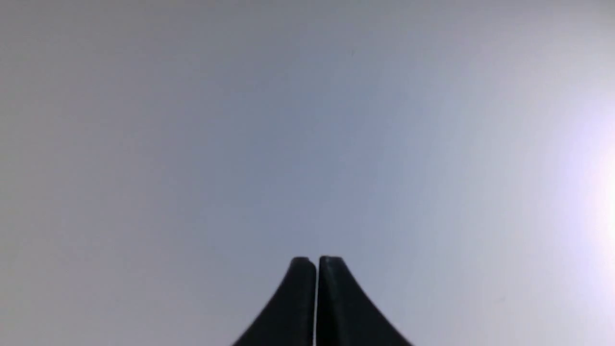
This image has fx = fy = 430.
Operator: depth of pixel <585, 74>
I need it in inches. Reply in plain English.
Robot: The scene depth at pixel <585, 74> is 14.4 inches.
Operator: depth from camera for pixel <465, 26>
I need it in inches. Reply in plain English.
Robot: The camera is separated from pixel <465, 26> by 14.3 inches.
Operator: What's the depth to pixel <423, 272> (inches)? Reply in plain English.
Robot: Pixel <423, 272> appears at a camera distance of 13.3 inches.
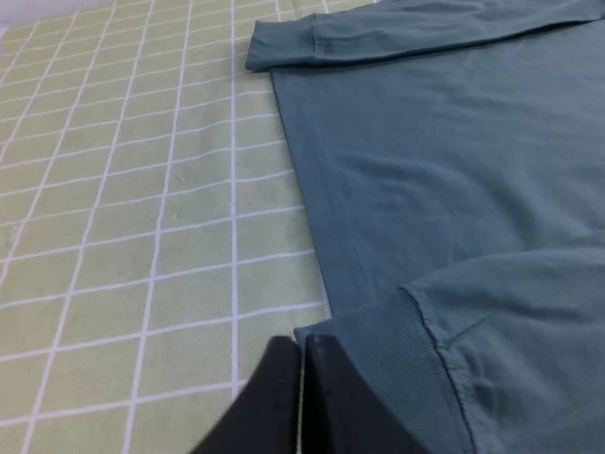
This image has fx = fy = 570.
Operator: depth of pixel <508, 416>
I need it in inches. Reply in plain English.
Robot: The scene depth at pixel <508, 416> is 8.9 inches.
Operator: depth from camera for pixel <151, 185>
I need it in inches. Reply in plain English.
Robot: The camera is separated from pixel <151, 185> by 15.2 inches.
Operator: What's the depth to pixel <203, 238> (inches)? Reply in plain English.
Robot: Pixel <203, 238> appears at a camera distance of 13.2 inches.
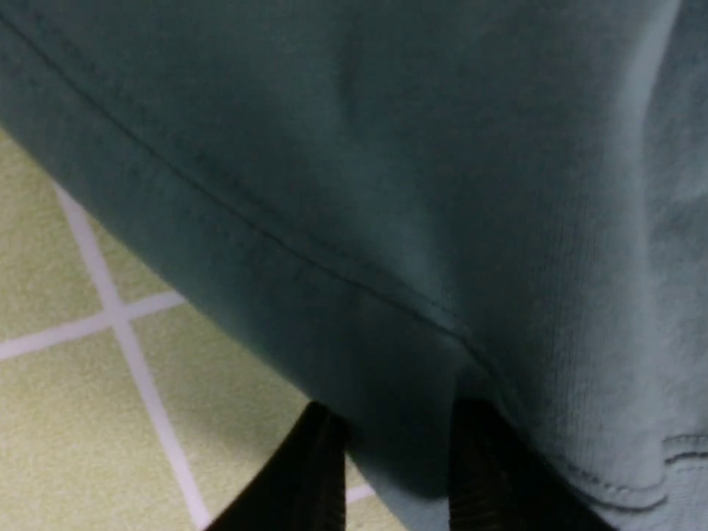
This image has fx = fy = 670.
Operator: depth of pixel <141, 43>
I need it in inches. Reply in plain English.
Robot: The scene depth at pixel <141, 43> is 3.8 inches.
Operator: depth from camera for pixel <260, 184>
I need it in inches. Reply in plain English.
Robot: The camera is separated from pixel <260, 184> by 4.0 inches.
Operator: What's the depth to pixel <703, 389> (inches)? Reply in plain English.
Robot: Pixel <703, 389> appears at a camera distance of 5.0 inches.
